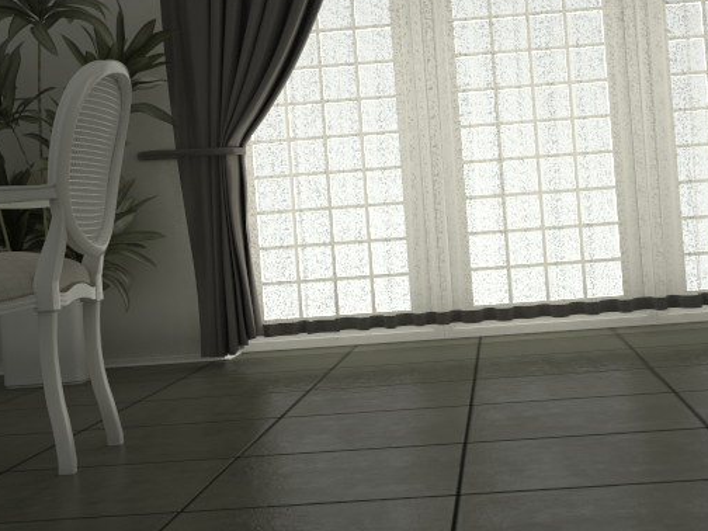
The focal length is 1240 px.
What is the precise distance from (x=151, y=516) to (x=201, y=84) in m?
3.09

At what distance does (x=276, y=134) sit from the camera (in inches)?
221

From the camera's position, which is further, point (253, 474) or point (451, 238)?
point (451, 238)

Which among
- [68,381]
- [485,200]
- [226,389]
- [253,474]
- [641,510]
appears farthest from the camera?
[485,200]

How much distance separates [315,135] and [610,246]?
1.42m

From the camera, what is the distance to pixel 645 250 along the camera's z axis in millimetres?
5488

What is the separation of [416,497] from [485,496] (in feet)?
0.48

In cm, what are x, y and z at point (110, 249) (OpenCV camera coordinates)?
(-106, -7, 550)

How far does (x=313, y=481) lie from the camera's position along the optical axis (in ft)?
9.38

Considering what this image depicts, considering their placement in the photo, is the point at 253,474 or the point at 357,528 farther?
the point at 253,474

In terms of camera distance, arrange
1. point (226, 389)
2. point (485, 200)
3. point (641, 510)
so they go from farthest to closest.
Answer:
point (485, 200) → point (226, 389) → point (641, 510)

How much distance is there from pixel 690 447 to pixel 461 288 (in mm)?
2693

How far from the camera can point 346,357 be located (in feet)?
17.8

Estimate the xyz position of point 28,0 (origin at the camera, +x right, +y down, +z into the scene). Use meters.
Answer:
(-1.28, -1.05, 4.93)

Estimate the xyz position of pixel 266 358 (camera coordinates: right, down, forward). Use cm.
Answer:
(-39, 42, 562)

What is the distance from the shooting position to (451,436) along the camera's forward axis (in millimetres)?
3283

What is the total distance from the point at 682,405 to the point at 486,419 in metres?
0.55

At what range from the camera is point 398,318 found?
5612 millimetres

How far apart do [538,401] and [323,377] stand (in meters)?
1.22

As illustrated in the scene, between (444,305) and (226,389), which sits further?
(444,305)

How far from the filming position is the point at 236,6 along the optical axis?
5394 millimetres

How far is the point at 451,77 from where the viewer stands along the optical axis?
5.48m

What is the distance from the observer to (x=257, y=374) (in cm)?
504
